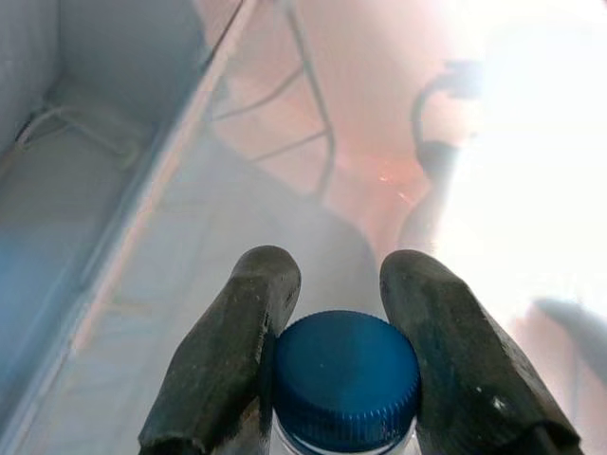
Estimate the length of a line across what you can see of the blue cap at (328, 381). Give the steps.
Physical size ≈ 2.6 cm
Opposite edges: (274, 381), (419, 381)
Apparent size = 419 - 274 = 145 px
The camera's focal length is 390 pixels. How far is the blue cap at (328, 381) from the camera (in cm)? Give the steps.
Depth = focal length · physical size / apparent size = 390 · 2.6 / 145 = 7.0 cm
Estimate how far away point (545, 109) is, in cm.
22.9
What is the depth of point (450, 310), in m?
0.07
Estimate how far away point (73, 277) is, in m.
0.36
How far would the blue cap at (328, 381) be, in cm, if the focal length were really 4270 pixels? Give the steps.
Depth = focal length · physical size / apparent size = 4270 · 2.6 / 145 = 76.6 cm
